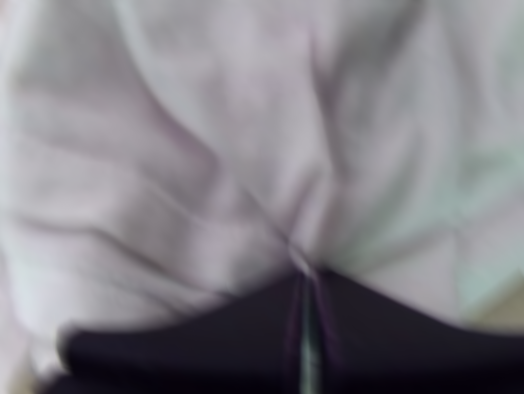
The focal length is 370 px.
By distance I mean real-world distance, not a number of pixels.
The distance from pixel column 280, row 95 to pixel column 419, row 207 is 61 mm.
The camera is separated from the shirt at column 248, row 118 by 122 mm.
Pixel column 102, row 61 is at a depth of 133 mm.
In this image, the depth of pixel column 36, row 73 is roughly 132 mm.
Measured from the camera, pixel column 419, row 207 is 120 mm away.
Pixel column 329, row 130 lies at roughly 120 mm from the camera.
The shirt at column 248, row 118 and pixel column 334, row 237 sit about 48 mm from each other.
